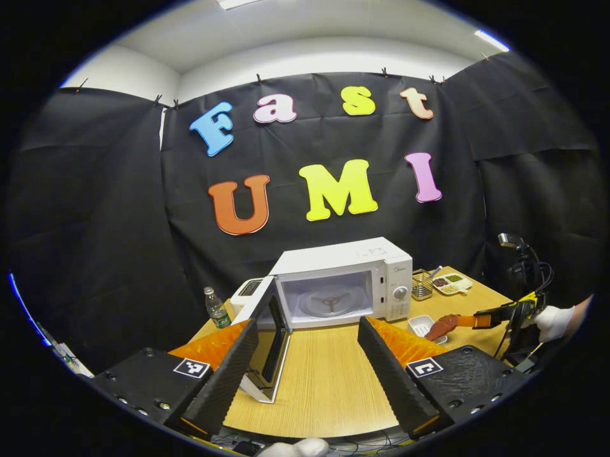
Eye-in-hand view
Of point column 318, row 275 and point column 244, row 167, the more distant from the viewpoint is point column 244, row 167.
Going straight from point column 413, row 356 to point column 318, row 275 covers 43.8cm.
From the camera's viewpoint, the closer of point column 442, row 160 and point column 413, row 356 is point column 413, row 356.
